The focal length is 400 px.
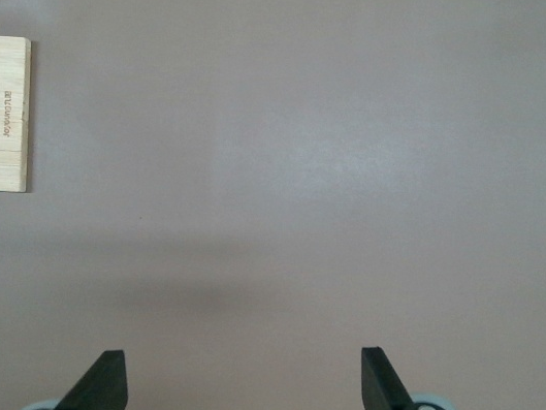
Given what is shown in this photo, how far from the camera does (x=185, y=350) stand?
2.113ft

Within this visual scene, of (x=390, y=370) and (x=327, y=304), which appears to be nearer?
(x=390, y=370)

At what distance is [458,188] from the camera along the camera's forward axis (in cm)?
62.9

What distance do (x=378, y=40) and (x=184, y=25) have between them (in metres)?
0.303

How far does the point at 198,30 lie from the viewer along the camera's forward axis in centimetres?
62.0

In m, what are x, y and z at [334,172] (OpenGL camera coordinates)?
(0.097, 0.050, -0.629)

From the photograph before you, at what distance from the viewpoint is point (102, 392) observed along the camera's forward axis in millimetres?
128

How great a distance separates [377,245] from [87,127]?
0.495 metres

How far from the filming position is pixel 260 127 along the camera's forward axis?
2.056ft

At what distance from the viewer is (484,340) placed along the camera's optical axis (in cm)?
64.0

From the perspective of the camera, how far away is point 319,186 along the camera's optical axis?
2.068 feet

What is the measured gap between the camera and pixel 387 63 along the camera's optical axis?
0.621 meters

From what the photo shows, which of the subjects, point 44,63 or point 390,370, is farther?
point 44,63

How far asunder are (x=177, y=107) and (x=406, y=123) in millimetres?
360

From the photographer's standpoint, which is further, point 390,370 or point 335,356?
point 335,356

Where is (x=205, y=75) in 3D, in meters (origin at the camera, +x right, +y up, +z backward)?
(-0.105, 0.201, -0.623)

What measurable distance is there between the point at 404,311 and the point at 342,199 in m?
0.206

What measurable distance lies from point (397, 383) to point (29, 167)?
674 mm

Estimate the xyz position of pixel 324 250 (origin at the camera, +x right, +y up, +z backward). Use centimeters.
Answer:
(8.2, -7.2, -63.5)

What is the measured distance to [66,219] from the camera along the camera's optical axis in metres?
0.635

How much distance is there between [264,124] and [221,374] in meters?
0.408
